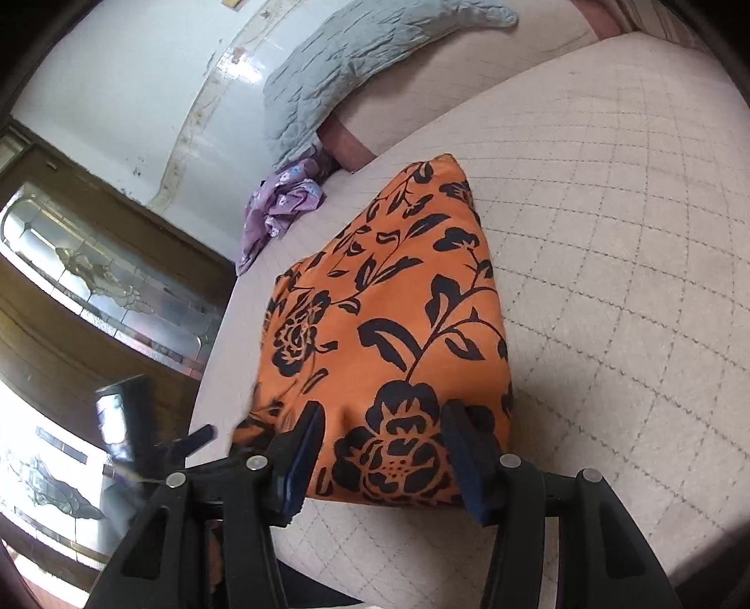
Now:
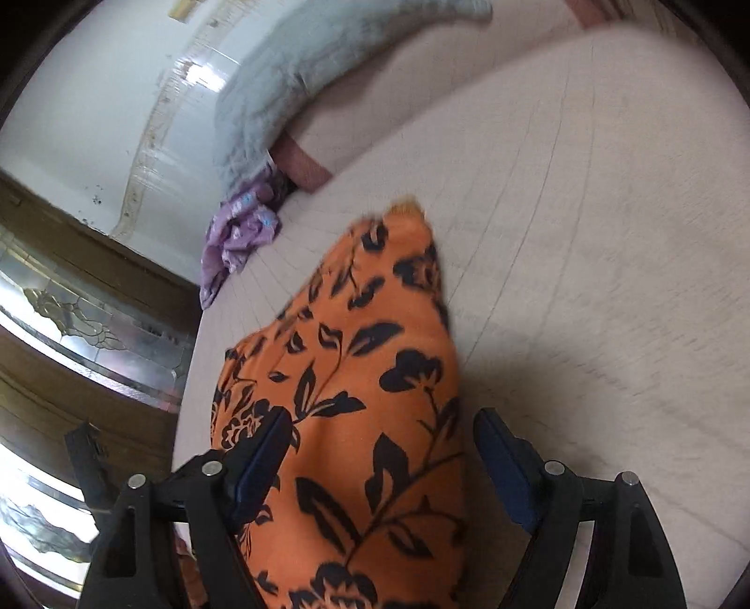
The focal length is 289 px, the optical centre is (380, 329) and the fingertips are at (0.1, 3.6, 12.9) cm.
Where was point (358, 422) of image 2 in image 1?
[417, 272]
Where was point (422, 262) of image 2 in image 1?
[460, 187]
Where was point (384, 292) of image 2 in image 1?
[433, 201]
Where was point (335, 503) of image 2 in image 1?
[398, 326]
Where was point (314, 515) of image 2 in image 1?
[376, 344]
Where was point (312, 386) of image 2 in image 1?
[373, 267]
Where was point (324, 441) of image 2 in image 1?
[385, 293]
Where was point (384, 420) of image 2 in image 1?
[438, 267]
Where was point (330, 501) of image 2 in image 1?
[393, 326]
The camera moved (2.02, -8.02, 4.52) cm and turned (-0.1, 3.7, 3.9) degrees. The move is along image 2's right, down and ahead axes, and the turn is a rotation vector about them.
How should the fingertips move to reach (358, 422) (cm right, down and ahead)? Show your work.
Match in image 1: (417, 272)
Lens distortion: small
Corrected for the turn = (417, 272) rotated by (0.1, -3.7, -3.9) degrees = (394, 270)
Shift in y = 270 - 422 = -152 px
Pixels from centre = 270 - 329 = -59 px
Depth = (focal length × move down - pixels from centre × move ahead) / shift = (289 × (-8.02) - (-59) × 4.52) / (-152) = (-2317.78 - (-266.68)) / (-152) = -2051.1 / (-152) = 13.5 cm
Right of the camera ≈ -1.0 cm
Down from the camera ≈ 4.5 cm
Offset = (right, down, depth) - fingertips = (-1.0, 4.5, 13.5) - (0.1, 3.6, 12.9) = (-1.1, 0.9, 0.6) cm
If I closed now, would that point be between the fingertips? yes
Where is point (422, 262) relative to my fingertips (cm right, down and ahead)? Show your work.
Match in image 1: (460, 187)
Lens distortion: too large to triangulate
Depth by eye ≈ 17.9 cm
Right of the camera ≈ 2.7 cm
Down from the camera ≈ -4.3 cm
Offset = (right, down, depth) - fingertips = (2.7, -4.3, 17.9) - (0.1, 3.6, 12.9) = (2.6, -7.9, 5.0) cm
If I closed now, would that point be between the fingertips? no
